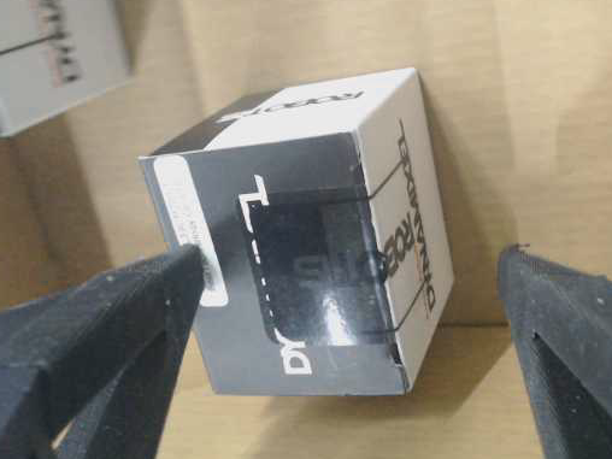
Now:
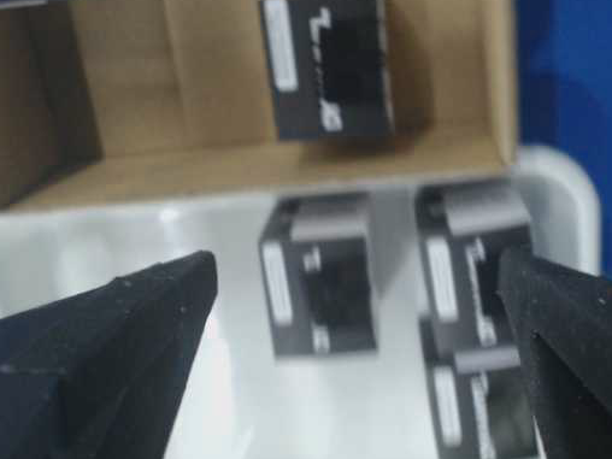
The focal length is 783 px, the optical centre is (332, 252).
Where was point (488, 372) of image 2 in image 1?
out of view
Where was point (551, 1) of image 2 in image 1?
out of view
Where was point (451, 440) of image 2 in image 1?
out of view
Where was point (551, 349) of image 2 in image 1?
on the gripper
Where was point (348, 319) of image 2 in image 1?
out of view
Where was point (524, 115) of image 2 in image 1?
out of view
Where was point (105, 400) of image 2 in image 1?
on the gripper
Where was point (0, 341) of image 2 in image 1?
on the gripper
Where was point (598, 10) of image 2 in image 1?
out of view
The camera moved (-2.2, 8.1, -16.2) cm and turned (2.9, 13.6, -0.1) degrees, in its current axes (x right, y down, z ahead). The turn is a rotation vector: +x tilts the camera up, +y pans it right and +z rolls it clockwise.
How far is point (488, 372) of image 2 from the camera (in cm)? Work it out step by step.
Same point in image 1: out of view, so can't triangulate
Depth ≈ 35.4 cm
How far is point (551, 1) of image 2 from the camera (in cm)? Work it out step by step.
Same point in image 1: out of view, so can't triangulate
Depth ≈ 34.3 cm
